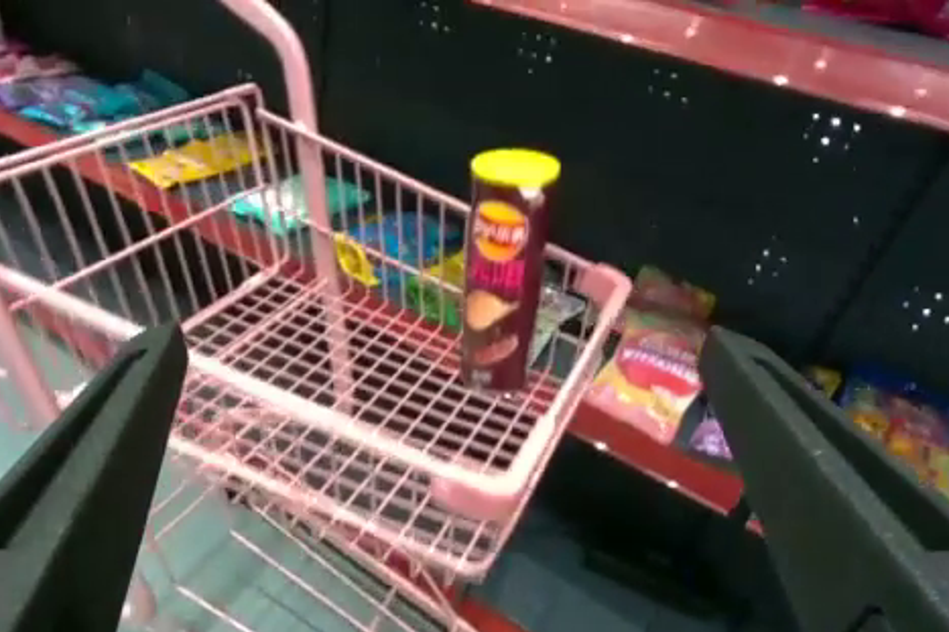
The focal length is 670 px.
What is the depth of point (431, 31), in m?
0.965
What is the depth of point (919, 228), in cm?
75.8
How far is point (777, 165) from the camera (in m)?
0.806
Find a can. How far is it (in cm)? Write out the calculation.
Position in the image: (504, 265)
Edges: (481, 386), (517, 149)
Size in the image = √((517 − 481)² + (386 − 149)²) = 240 px
Physical size ≈ 20.7 cm
Distance = focal length × physical size / size in the image = 670 × 20.7 / 240 = 57.8 cm
